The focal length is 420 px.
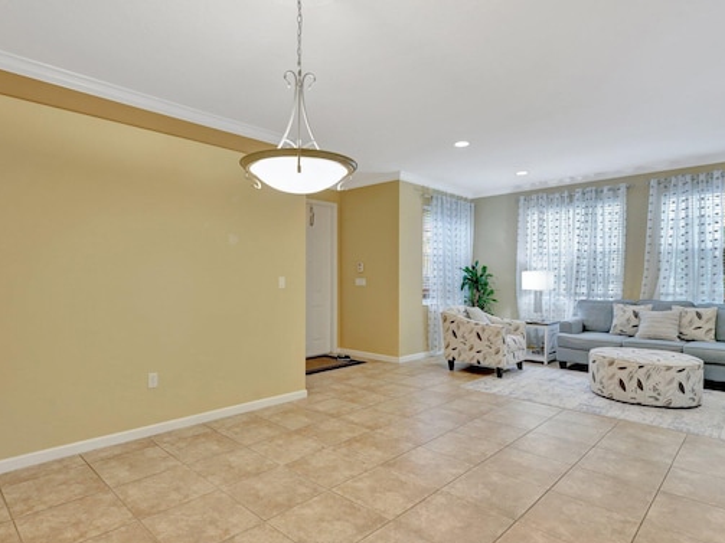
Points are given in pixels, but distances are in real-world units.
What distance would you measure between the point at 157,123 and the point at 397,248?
3.57 meters

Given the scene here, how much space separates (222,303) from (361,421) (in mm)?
1615

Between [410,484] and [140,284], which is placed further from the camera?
[140,284]

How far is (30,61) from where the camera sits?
9.02 ft

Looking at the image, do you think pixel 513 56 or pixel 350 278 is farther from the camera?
pixel 350 278

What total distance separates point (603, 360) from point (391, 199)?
3.33 m

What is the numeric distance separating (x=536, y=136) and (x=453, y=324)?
8.16ft

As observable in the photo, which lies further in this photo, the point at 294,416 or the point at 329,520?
the point at 294,416

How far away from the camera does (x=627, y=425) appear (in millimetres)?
3653

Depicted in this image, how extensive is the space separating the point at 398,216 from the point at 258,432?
12.2ft

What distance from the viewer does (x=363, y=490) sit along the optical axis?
96.0 inches

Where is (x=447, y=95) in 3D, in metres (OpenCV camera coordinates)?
(0.69, -1.43, 3.55)

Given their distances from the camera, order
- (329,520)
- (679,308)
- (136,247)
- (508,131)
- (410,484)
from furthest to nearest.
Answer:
(679,308)
(508,131)
(136,247)
(410,484)
(329,520)

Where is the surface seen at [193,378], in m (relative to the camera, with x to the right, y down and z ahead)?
(-1.45, 0.92, 3.52)

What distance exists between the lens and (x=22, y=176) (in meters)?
2.71

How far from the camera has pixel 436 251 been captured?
6.71m

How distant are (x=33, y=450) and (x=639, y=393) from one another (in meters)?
5.16

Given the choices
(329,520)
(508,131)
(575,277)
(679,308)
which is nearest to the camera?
(329,520)

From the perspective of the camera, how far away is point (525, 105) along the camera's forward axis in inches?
149

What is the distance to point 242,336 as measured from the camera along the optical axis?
12.7 feet

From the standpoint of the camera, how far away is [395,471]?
269 cm

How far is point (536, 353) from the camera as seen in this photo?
6.72 metres

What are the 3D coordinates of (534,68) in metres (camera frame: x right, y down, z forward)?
(1.21, -1.44, 3.12)
